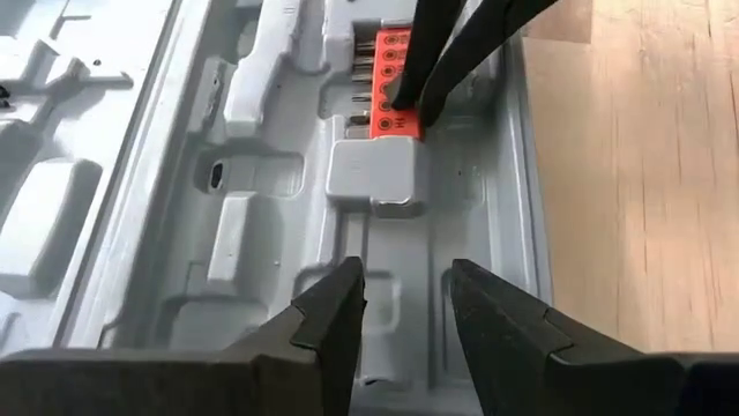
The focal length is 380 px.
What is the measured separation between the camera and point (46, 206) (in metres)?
0.124

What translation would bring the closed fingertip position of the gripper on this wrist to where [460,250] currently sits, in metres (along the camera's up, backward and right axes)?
(0.007, -0.003, 0.016)

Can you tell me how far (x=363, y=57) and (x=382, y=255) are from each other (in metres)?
0.075

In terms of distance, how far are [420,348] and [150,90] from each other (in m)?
0.127

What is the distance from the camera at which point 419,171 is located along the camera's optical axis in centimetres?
11.5

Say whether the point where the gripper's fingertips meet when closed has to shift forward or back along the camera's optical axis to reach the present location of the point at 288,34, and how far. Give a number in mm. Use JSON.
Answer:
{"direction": "forward", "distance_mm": 29}

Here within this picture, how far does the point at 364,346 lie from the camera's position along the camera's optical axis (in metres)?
0.104

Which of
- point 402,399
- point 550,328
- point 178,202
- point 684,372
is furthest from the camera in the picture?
point 178,202

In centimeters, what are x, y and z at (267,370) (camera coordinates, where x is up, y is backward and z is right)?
(-1.6, -3.8, -1.1)

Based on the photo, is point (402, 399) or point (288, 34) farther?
point (288, 34)

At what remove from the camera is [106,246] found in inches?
4.52

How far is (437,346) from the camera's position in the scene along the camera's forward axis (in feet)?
0.335

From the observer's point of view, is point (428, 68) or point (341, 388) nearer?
point (341, 388)

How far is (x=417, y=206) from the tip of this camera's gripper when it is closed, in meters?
0.021

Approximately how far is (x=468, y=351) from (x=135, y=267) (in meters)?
0.098

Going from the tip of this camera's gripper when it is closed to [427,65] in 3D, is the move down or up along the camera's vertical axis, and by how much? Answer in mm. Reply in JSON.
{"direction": "up", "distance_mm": 65}

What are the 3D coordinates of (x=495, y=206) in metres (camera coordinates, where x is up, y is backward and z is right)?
(0.002, -0.117, 0.039)

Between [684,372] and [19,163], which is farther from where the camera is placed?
[19,163]

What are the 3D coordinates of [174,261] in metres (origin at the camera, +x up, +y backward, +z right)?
(-0.016, -0.120, -0.064)

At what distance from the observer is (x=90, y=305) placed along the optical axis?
0.108m

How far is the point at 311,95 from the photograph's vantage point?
13.7cm

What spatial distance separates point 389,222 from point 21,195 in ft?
0.415

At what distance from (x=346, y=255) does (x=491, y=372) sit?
54 mm

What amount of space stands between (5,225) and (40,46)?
0.255 ft

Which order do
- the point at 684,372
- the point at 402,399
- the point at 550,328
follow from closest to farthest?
the point at 684,372 → the point at 550,328 → the point at 402,399

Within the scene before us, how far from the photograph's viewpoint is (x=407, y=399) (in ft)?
0.323

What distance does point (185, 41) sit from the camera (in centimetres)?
13.8
